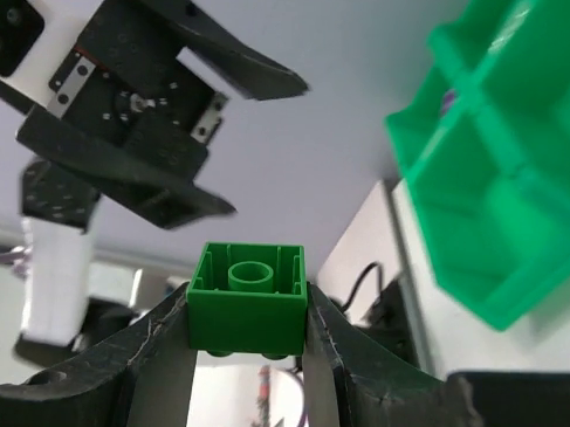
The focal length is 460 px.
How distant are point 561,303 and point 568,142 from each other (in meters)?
0.135

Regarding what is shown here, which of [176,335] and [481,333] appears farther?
[481,333]

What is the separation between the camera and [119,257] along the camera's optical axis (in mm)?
835

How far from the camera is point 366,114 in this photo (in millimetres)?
680

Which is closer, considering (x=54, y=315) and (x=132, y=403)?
(x=132, y=403)

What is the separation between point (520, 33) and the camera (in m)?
0.394

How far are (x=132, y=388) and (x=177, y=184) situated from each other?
16.0cm

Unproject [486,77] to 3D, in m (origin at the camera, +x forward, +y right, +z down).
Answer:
(0.420, 0.179, -0.121)

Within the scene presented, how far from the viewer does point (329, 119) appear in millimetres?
687

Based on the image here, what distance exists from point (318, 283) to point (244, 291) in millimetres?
814

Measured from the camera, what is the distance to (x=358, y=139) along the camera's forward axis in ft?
2.338

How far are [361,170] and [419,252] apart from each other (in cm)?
19.7

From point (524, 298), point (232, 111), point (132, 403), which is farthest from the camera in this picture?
point (232, 111)

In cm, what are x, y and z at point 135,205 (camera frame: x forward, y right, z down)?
(26.8, -8.8, -0.5)

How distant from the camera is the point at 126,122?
0.281m

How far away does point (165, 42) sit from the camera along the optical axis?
0.275m

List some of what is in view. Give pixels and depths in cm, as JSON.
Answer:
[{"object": "square green plastic lego brick", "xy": [247, 289], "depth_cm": 12.6}]

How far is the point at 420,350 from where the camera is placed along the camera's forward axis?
0.088 metres
